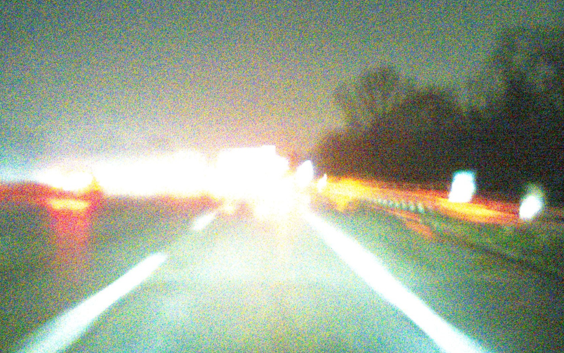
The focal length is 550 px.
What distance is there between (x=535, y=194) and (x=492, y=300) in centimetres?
615

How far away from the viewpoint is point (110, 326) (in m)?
5.71

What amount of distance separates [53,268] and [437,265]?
21.8 ft

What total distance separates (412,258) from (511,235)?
175 inches

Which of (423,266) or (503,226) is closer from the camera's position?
(423,266)

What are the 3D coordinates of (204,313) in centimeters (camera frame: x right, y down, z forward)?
(-90, 151, 632)

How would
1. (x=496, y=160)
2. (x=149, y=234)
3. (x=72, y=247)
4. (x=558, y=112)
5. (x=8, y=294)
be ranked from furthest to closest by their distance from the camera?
1. (x=558, y=112)
2. (x=496, y=160)
3. (x=149, y=234)
4. (x=72, y=247)
5. (x=8, y=294)

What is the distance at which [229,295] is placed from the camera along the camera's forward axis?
713cm

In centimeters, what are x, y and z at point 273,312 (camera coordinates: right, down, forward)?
(-10, 153, 643)

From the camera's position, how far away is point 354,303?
6790 mm

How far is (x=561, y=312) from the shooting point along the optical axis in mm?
6596

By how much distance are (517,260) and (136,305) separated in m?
8.24

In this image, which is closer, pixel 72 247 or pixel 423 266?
pixel 423 266

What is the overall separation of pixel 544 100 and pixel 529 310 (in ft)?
82.0

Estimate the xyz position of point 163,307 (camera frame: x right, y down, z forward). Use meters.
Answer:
(-1.41, 1.48, 6.49)

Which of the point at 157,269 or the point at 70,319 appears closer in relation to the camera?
the point at 70,319

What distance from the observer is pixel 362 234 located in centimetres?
1496

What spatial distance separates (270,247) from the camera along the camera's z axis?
11957 millimetres

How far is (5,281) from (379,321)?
210 inches

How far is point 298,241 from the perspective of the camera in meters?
13.3

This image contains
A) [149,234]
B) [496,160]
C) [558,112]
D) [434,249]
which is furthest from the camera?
[558,112]

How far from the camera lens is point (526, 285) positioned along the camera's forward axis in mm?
8051

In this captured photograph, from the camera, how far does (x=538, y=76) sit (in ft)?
98.9
